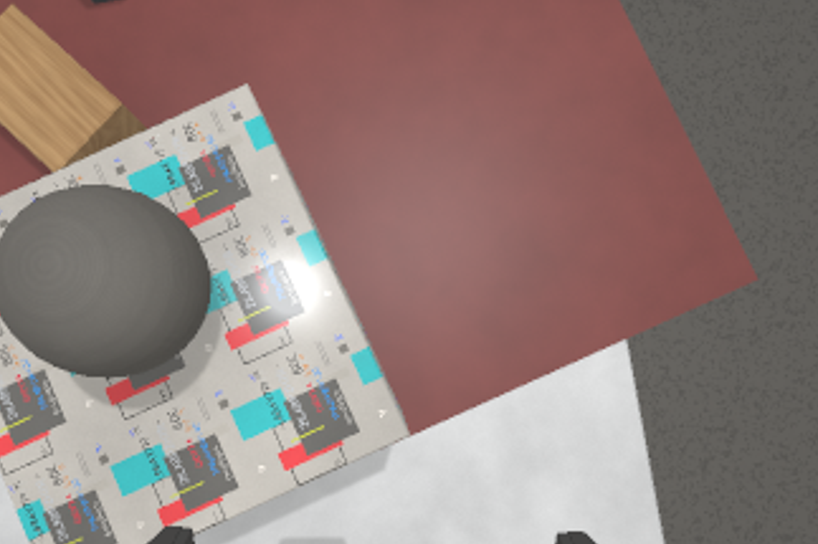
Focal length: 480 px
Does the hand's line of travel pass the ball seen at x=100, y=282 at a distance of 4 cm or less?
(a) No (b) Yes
(a)
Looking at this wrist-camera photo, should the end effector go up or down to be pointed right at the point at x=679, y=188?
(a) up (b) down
(a)
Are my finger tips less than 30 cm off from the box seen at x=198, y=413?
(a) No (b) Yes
(b)
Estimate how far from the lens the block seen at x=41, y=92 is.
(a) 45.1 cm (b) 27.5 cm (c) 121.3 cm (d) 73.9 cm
(b)
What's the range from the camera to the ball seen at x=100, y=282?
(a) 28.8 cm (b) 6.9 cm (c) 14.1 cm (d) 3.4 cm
(c)
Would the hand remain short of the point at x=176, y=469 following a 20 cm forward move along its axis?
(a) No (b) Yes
(a)
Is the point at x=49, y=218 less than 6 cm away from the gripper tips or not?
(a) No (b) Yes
(a)
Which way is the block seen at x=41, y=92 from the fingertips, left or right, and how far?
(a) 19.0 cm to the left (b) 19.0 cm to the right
(a)
